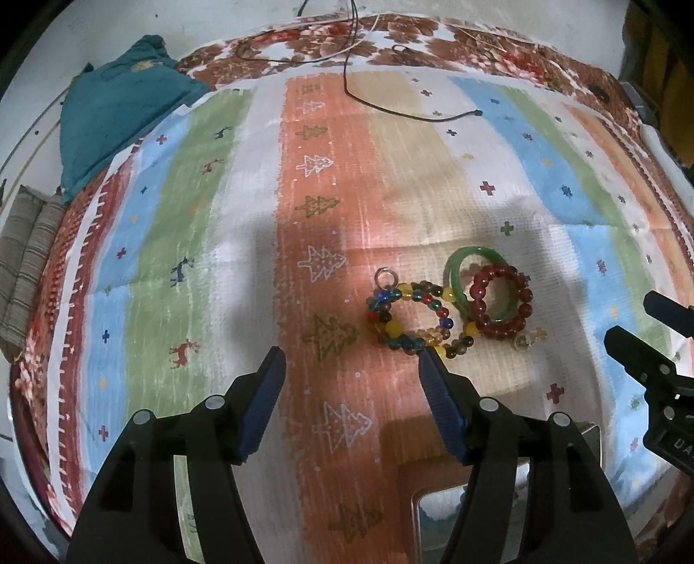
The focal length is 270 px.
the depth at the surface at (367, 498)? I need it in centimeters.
around 15.0 centimeters
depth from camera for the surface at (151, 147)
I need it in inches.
around 12.6 inches
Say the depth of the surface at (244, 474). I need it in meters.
around 0.156 meters
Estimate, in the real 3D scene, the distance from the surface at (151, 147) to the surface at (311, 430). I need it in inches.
around 19.5 inches
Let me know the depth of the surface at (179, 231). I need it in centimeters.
around 25.0 centimeters
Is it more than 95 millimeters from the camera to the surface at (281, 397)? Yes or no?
yes
